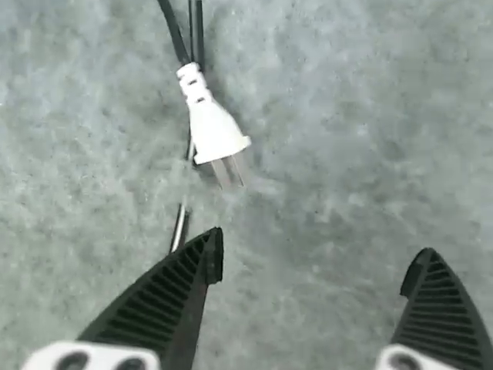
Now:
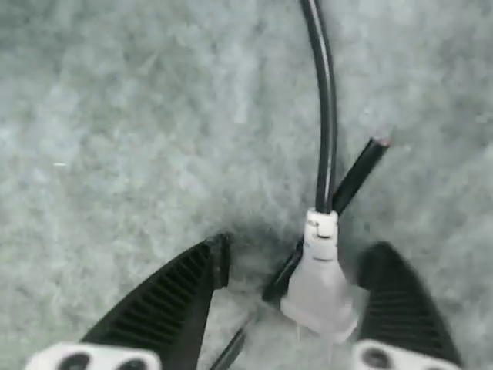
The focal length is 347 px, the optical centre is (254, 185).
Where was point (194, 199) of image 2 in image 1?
[100, 101]
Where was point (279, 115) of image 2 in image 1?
[135, 19]
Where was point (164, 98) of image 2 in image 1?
[53, 34]
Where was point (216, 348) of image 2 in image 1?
[166, 221]
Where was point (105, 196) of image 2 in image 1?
[36, 120]
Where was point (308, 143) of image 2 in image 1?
[165, 33]
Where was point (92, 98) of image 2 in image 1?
[6, 51]
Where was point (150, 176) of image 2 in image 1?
[63, 94]
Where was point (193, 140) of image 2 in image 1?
[83, 57]
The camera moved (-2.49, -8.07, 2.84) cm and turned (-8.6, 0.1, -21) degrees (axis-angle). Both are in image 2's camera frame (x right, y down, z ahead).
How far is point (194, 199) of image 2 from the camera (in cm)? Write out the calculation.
Match in image 1: (100, 101)
Lens distortion: small
With the camera's turn undone = (100, 101) rotated by (8.6, -0.1, 21) degrees = (142, -10)
Disparity in y = -10 - 199 = -209 px
Pixels from centre = -10 - 185 = -195 px
Depth = (focal length * move down - pixels from centre * move ahead) / disparity = (347 * (-8.07) - (-195) * 2.84) / (-209) = (-2800.29 - (-553.8)) / (-209) = -2246.49 / (-209) = 10.7 cm
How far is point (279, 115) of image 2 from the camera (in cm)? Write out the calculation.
Match in image 1: (135, 19)
Lens distortion: small
With the camera's turn undone = (135, 19) rotated by (8.6, -0.1, 21) degrees = (207, -86)
Disparity in y = -86 - 115 = -201 px
Pixels from centre = -86 - 185 = -271 px
Depth = (focal length * move down - pixels from centre * move ahead) / disparity = (347 * (-8.07) - (-271) * 2.84) / (-201) = (-2800.29 - (-769.64)) / (-201) = -2030.65 / (-201) = 10.1 cm
